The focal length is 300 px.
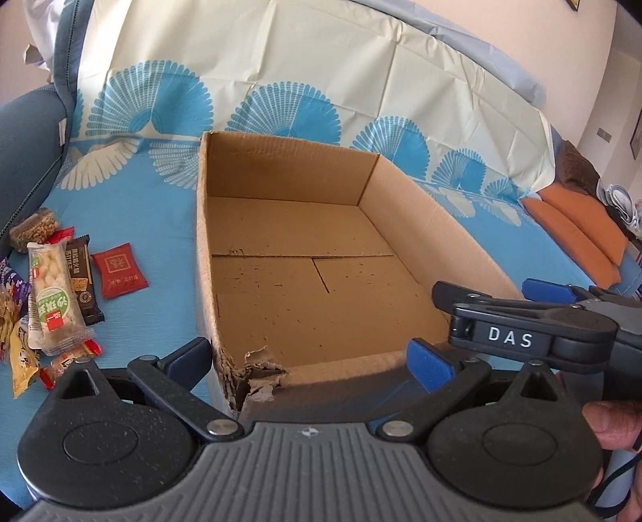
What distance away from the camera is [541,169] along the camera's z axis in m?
0.982

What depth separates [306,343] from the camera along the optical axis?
0.929 ft

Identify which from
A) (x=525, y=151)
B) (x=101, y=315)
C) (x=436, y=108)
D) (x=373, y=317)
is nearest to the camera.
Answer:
(x=101, y=315)

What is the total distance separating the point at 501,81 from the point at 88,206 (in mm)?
1242

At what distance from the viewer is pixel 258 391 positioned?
0.400ft

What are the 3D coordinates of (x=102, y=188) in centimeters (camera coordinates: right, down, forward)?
(-35.6, -13.7, 40.0)

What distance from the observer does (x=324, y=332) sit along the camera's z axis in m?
0.298

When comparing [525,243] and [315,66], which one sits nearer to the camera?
[315,66]

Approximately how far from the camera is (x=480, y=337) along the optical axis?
139 millimetres

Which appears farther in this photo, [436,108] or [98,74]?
[436,108]

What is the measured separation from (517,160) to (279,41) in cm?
99.1

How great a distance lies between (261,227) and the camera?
1.297ft

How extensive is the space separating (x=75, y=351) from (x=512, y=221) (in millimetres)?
1134

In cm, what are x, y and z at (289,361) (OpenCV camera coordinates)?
(-2.1, 8.5, 26.3)

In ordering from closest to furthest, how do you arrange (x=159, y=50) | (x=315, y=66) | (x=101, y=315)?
(x=101, y=315) < (x=159, y=50) < (x=315, y=66)

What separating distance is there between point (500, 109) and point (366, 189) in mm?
767

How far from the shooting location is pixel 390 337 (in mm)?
312

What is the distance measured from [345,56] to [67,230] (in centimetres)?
65.8

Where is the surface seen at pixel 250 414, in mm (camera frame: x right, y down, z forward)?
(-30, 70, 130)

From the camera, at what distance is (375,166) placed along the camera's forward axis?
46.6 cm

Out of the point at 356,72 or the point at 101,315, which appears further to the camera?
the point at 356,72

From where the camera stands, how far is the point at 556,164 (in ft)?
3.137

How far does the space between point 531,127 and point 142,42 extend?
1342mm
